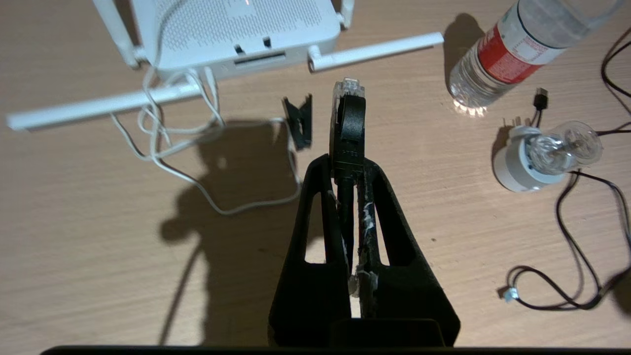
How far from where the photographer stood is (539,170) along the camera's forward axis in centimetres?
33.4

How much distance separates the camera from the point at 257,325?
30.7cm

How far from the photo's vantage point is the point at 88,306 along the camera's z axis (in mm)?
293

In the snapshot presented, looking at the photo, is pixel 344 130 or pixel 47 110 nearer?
pixel 344 130

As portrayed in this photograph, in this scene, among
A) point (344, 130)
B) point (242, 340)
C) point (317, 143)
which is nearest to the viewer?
point (344, 130)

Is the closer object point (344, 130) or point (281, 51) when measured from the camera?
point (344, 130)

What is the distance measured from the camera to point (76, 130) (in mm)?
336

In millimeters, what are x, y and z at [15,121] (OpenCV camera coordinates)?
(-307, -64, 324)

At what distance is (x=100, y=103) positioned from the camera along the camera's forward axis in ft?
1.10

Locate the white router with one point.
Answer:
(231,29)

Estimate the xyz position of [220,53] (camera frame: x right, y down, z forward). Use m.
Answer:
(-0.104, -0.143, 0.348)

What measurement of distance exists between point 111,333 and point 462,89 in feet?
1.48

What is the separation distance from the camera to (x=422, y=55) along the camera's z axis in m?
0.42

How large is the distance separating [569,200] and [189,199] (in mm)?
447

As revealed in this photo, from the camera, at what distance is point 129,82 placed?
360mm

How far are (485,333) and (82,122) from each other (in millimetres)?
484

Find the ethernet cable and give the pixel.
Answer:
[153,125]

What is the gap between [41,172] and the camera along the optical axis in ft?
1.05

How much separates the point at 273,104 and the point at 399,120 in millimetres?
152
